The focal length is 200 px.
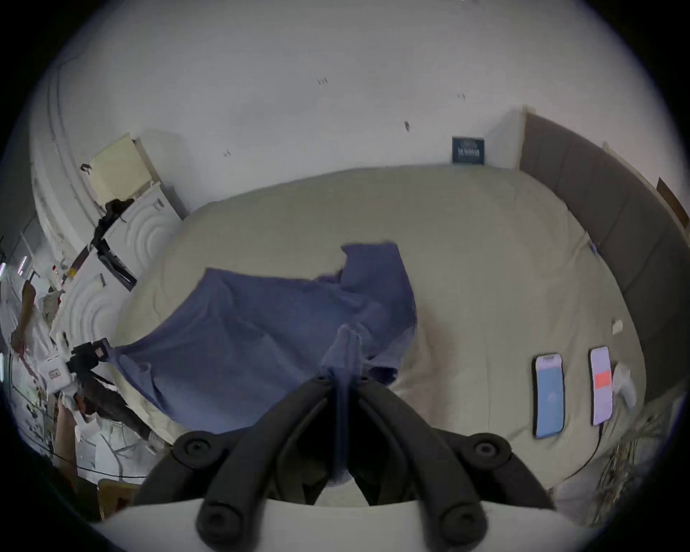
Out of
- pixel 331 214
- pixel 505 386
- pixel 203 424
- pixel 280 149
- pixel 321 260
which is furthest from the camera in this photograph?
pixel 280 149

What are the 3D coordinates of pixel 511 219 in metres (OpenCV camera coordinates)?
(0.486, -0.166, 0.454)

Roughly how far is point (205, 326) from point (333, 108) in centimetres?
99.4

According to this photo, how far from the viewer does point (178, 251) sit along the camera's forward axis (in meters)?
0.79

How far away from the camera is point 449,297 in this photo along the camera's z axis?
36.8cm

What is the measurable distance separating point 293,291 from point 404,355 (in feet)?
0.88

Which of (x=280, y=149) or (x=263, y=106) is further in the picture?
(x=280, y=149)

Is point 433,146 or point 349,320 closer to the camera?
point 349,320

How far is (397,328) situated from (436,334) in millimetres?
74

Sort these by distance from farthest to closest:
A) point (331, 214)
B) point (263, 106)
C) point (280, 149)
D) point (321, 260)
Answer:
point (280, 149) > point (263, 106) > point (331, 214) > point (321, 260)

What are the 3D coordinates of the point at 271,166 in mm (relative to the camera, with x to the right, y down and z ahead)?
(-413, -612, 986)

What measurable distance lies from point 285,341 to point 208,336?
0.738 feet

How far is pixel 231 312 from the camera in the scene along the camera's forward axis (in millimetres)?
448

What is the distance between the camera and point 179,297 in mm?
547

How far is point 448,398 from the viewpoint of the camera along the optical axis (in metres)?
0.26

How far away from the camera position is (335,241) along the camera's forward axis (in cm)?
54.8

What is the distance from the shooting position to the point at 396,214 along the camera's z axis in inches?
22.83

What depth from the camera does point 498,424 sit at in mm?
202

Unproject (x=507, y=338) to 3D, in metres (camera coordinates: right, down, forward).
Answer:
(0.293, 0.112, 0.282)

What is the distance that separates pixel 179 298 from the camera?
0.54 m

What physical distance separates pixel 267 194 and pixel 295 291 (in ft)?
2.44

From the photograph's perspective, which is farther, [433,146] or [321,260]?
[433,146]

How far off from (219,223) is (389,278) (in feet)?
2.86
